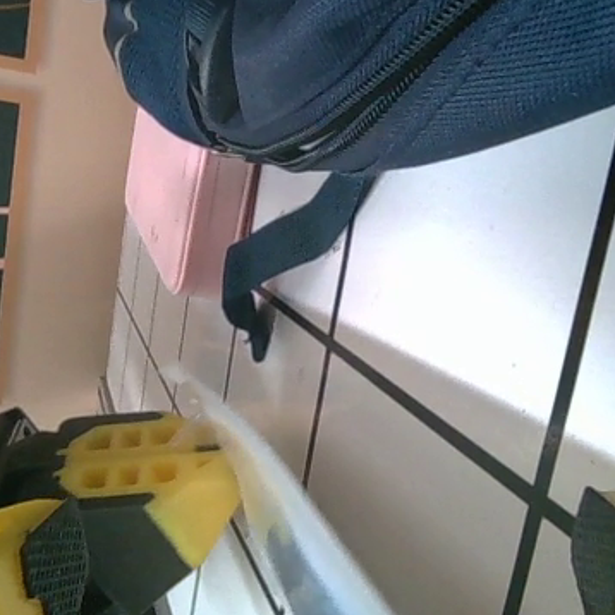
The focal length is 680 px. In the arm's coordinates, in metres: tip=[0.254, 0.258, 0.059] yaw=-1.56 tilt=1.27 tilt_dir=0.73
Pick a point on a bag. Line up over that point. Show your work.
Bag: at (356, 21)
Going straight down, the gripper lands at: (606, 525)
Error right in the image ≈ 0.022 m, after correcting for the viewing angle (in raw pixels, the point is left of the landing spot)
Error up in the image ≈ 0.067 m
Image right, in the arm's axes = (cos(yaw), sin(yaw)) = (cos(-1.56), sin(-1.56)) = (0.011, -1.000)
Image up, in the arm's axes = (-sin(yaw), cos(yaw)) = (1.000, 0.011)
Move = error right * image right + error up * image up = 0.022 * (0.011, -1.000) + 0.067 * (1.000, 0.011) = (0.067, -0.021) m
Goal = tip + move = (0.254, 0.258) + (0.067, -0.021) = (0.321, 0.237) m
Length of the move = sqrt(0.067^2 + (-0.021)^2) = 0.070 m
Lined up already (within 0.02 m)? 0.070 >= 0.02, so no
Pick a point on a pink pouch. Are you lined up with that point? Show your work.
Pink pouch: at (188, 196)
Going straight down, the gripper lands at: (606, 525)
Error right in the image ≈ -0.179 m
Error up in the image ≈ 0.138 m
Image right, in the arm's axes = (cos(yaw), sin(yaw)) = (cos(-1.56), sin(-1.56)) = (0.011, -1.000)
Image up, in the arm's axes = (-sin(yaw), cos(yaw)) = (1.000, 0.011)
Move = error right * image right + error up * image up = -0.179 * (0.011, -1.000) + 0.138 * (1.000, 0.011) = (0.136, 0.181) m
Goal = tip + move = (0.254, 0.258) + (0.136, 0.181) = (0.390, 0.439) m
Length of the move = sqrt(0.136^2 + 0.181^2) = 0.226 m
Lined up (within 0.02 m)? 0.226 >= 0.02, so no
